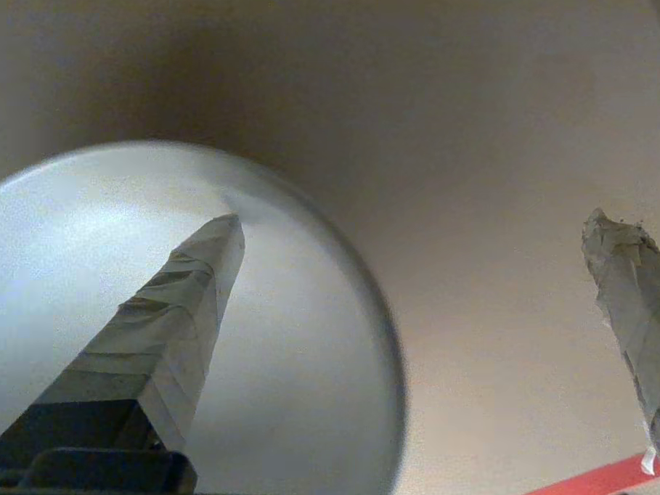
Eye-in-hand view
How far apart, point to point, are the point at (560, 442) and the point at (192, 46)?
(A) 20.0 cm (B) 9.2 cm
(A) 20.0 cm
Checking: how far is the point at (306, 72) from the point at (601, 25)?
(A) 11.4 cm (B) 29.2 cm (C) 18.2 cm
(A) 11.4 cm
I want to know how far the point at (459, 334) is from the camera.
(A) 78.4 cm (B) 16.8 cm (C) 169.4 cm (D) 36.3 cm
(B) 16.8 cm
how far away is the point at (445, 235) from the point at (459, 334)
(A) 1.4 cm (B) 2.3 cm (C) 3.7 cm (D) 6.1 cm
(C) 3.7 cm
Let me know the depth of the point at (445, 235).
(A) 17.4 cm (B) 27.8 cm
(A) 17.4 cm
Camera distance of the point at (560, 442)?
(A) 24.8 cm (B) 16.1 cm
(B) 16.1 cm
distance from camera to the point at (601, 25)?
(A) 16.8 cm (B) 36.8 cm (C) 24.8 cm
(A) 16.8 cm
